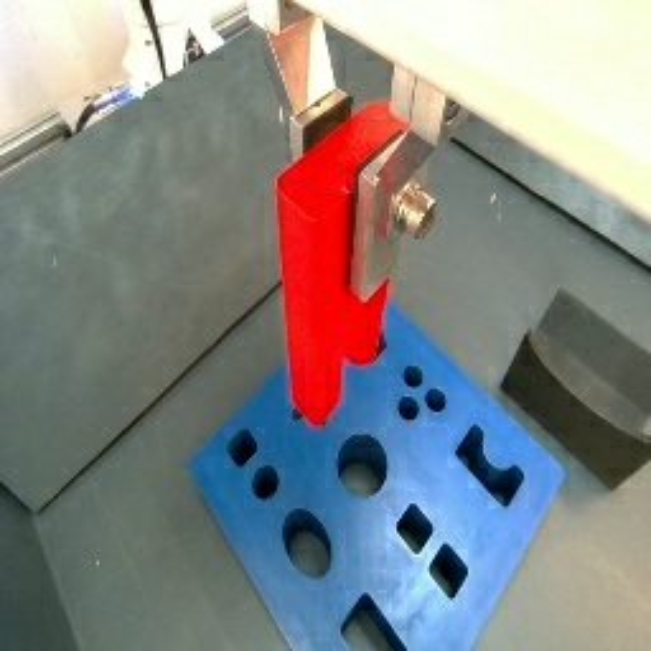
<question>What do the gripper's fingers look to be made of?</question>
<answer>They look to be made of metal.</answer>
<question>Seen from the camera, which is farther off, the point at (x=306, y=242) or the blue holed block at pixel (x=227, y=509)?</question>
<answer>The blue holed block at pixel (x=227, y=509).</answer>
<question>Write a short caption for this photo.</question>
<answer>A gripper holds a red block over a blue board with shaped holes.</answer>
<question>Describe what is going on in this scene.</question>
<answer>A gripper with metal fingers is holding a red block with prong-like ends above a blue board full of differently shaped holes. The board lies on a grey surface with grey panels around it, and a dark block with a curved face sits off to the right.</answer>
<question>How far is the blue holed block at pixel (x=227, y=509) away from the point at (x=164, y=331)?</question>
<answer>17.3 cm.</answer>
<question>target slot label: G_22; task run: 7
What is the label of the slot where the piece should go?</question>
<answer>The target slot label is G_22.</answer>
